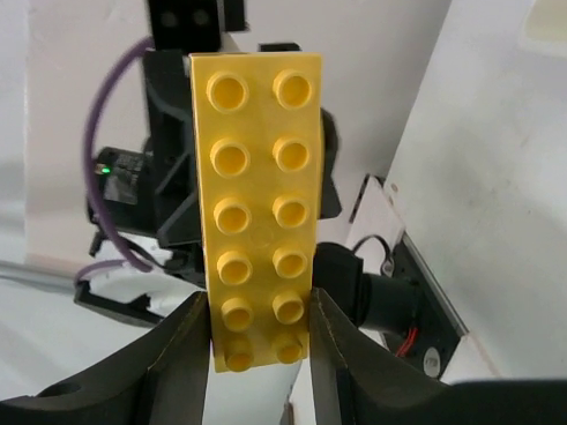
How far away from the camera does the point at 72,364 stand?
0.917m

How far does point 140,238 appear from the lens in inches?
15.63

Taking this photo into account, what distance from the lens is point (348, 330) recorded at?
4.07 inches

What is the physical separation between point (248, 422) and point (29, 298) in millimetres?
540

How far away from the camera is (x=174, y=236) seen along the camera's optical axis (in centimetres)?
21.8

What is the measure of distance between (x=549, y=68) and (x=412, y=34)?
1.095 ft

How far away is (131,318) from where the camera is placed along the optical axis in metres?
0.552

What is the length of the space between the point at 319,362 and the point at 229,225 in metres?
0.043

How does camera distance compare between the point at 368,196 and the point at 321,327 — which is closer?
the point at 321,327

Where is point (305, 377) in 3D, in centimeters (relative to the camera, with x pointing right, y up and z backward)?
(4.3, -32.4, -88.2)

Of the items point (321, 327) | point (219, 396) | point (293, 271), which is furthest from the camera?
point (219, 396)

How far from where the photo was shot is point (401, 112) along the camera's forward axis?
72.0 cm

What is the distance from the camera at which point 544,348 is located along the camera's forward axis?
30.6 cm

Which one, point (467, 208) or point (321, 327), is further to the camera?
point (467, 208)

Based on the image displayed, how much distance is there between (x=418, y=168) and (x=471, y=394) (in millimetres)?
576

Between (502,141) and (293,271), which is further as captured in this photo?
(502,141)

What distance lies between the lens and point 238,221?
12.4 cm

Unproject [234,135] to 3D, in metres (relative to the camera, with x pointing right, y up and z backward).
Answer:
(-0.012, 0.019, -0.116)

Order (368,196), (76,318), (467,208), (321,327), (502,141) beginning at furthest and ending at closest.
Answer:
1. (76,318)
2. (368,196)
3. (467,208)
4. (502,141)
5. (321,327)

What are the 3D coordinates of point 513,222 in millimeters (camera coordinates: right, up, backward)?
(187, -8, -372)

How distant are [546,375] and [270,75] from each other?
0.295 meters

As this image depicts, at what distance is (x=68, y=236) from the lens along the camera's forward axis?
749 millimetres

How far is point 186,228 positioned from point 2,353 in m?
0.906
